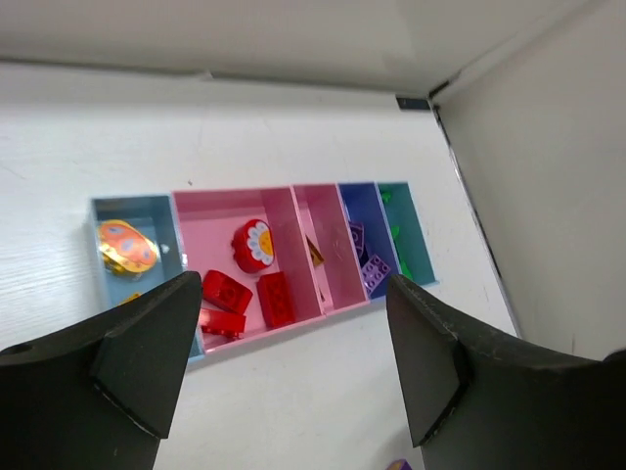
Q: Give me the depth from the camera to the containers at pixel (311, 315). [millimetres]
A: approximately 467 millimetres
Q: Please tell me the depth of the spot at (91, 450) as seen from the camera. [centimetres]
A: approximately 8 centimetres
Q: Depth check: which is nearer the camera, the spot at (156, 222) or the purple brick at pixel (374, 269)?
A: the spot at (156, 222)
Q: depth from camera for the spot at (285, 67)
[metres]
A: approximately 0.60 metres
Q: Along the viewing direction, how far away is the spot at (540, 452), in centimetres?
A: approximately 6 centimetres
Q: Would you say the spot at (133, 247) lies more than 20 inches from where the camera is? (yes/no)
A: no
